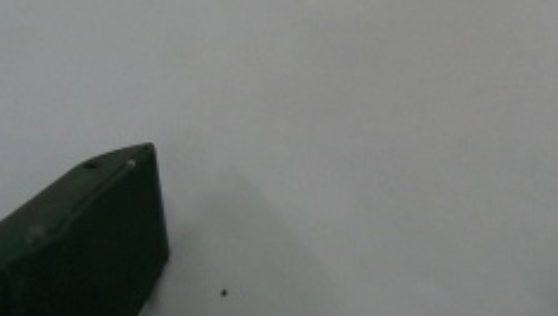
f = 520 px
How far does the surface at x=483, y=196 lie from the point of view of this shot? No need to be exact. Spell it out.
ten centimetres
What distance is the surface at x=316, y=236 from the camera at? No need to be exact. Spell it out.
ten centimetres
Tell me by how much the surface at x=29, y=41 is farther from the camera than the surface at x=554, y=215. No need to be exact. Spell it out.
four centimetres
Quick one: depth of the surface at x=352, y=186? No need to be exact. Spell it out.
ten centimetres
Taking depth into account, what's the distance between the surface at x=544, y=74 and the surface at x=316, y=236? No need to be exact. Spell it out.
six centimetres
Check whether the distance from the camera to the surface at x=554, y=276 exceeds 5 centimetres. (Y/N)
Y
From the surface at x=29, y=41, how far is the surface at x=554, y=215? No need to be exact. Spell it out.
twelve centimetres
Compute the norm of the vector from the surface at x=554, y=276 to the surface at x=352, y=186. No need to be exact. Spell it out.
four centimetres
